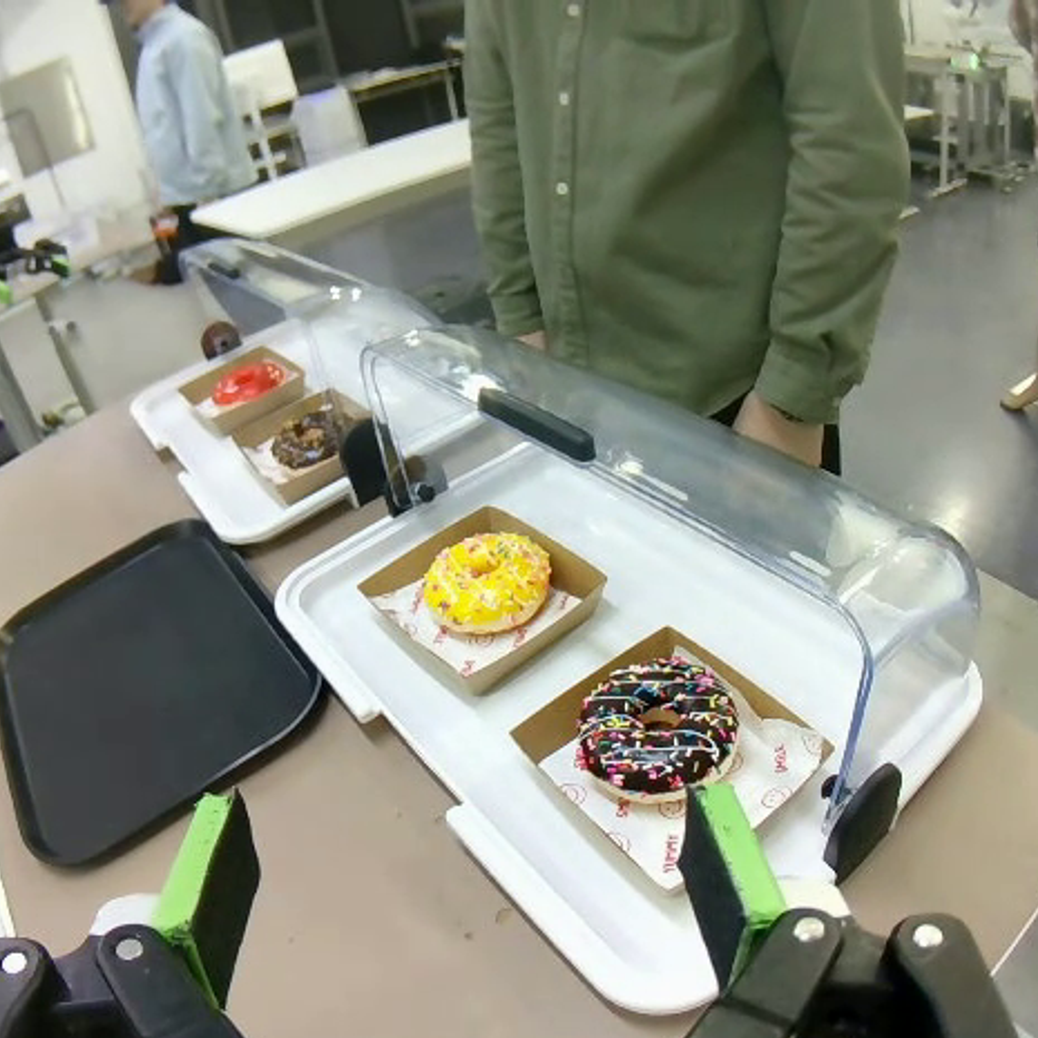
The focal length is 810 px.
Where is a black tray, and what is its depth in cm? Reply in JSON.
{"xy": [148, 675], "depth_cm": 60.8}
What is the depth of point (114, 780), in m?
0.526
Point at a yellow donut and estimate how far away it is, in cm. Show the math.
Location: (485, 585)
Opposite edges: (425, 583), (548, 583)
Apparent span = 548 - 425 = 123 px
True span ≈ 9.0 cm
Distance = focal length * true span / apparent span = 810 * 9.0 / 123 = 59.3 cm
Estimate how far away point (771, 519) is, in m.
0.354
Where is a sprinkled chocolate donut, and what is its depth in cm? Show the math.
Location: (659, 724)
Opposite edges: (579, 751), (735, 712)
Apparent span = sqrt((735 - 579)^2 + (751 - 712)^2) = 161 px
True span ≈ 9.0 cm
Distance = focal length * true span / apparent span = 810 * 9.0 / 161 = 45.3 cm
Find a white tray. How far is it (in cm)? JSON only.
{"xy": [630, 936], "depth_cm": 37.5}
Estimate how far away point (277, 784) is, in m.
0.506
